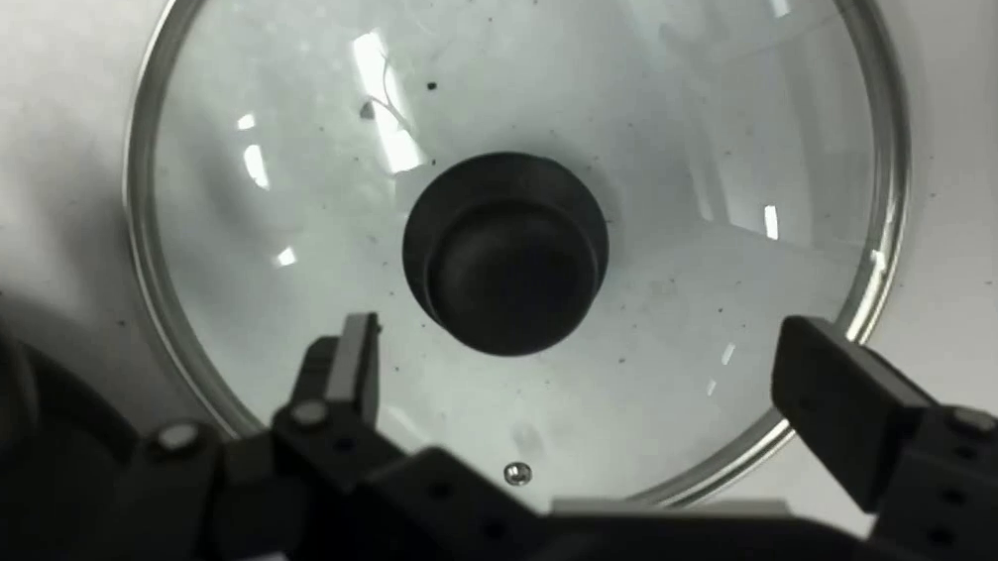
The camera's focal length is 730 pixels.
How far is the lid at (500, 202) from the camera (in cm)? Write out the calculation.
Physical span ≈ 25.6 cm
Endpoints: (129, 202), (902, 202)
Apparent span = 902 - 129 = 773 px
Depth = focal length * physical span / apparent span = 730 * 25.6 / 773 = 24.2 cm
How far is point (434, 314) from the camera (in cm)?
21.3
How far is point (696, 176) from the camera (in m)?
0.238
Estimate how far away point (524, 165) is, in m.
0.229
